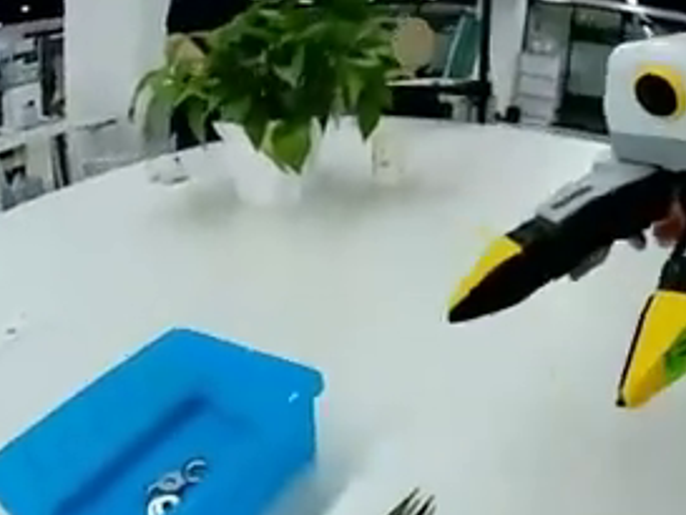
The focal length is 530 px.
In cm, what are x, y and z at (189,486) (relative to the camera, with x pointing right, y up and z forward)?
(-9.0, -12.0, 26.7)

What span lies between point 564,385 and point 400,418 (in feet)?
0.41

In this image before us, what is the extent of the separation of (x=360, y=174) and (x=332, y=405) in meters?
0.69

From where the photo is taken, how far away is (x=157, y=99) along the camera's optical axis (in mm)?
713

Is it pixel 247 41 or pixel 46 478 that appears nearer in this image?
pixel 46 478

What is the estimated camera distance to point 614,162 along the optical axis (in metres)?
0.25

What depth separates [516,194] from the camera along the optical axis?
0.87 m

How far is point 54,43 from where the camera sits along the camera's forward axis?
3.64m

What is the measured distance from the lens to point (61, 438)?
259 millimetres

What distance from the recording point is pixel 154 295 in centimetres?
51.8

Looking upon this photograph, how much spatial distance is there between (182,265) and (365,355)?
0.932 ft

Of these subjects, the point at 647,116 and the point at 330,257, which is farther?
the point at 330,257

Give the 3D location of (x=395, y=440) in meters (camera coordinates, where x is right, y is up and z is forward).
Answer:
(0.030, -0.110, 0.305)

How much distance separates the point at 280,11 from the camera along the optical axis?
0.75 meters

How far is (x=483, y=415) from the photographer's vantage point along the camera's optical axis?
0.32 m

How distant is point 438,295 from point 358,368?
0.481 feet

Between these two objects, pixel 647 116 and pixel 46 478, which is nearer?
pixel 647 116

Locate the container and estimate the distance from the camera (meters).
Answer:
(162, 458), 0.292 meters
